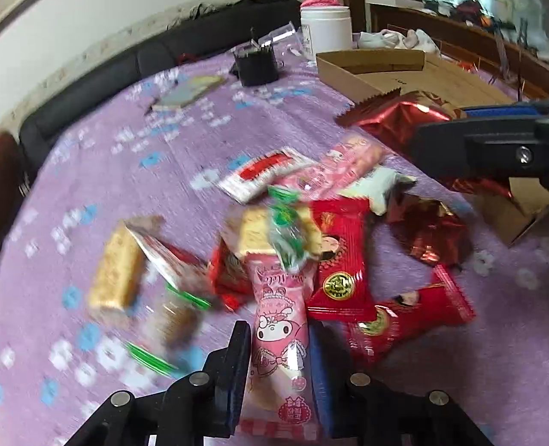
the pink snack packet near (279,342) depth estimate (cm)	10
camera range to the surface at (443,79) (cm)	31
the surface at (316,169) distance from the pink snack packet near (279,342) (cm)	12
true distance the surface at (420,279) to the surface at (67,333) (cm)	25
point-to-point distance the surface at (209,240)–the surface at (443,79) (cm)	41
